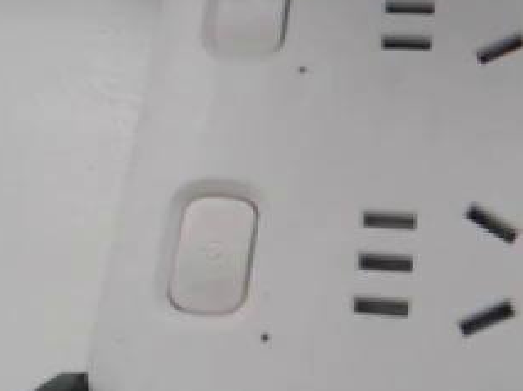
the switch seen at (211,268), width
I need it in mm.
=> 11 millimetres.
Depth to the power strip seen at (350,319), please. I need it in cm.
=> 11 centimetres.
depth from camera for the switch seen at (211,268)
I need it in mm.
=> 117 millimetres.
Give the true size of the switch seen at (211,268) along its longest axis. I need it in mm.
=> 17 millimetres.
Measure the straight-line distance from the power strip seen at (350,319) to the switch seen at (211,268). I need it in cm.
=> 2 centimetres.
